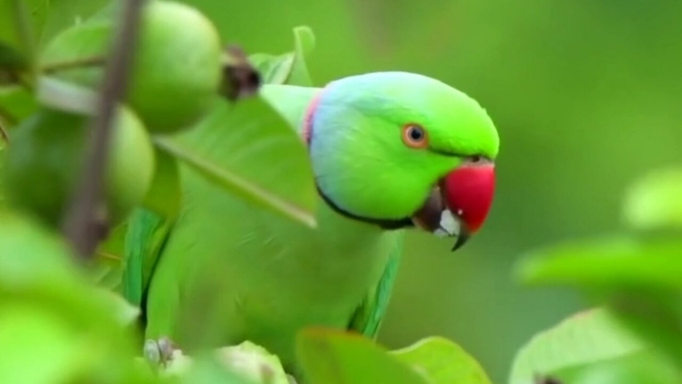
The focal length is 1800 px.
(1) how far away is the fruit stem at (73, 64) from the camera in this shot
Give it in mm. No need to be exact. Write numbers in words.
Solution: four hundred twenty-one millimetres
(2) If you measured straight from the fruit stem at (73, 64) to the green leaf at (251, 157) with a ruler, what would you get? Give it in mm. No need to be exact. Write numbers in words.
Solution: sixty-one millimetres
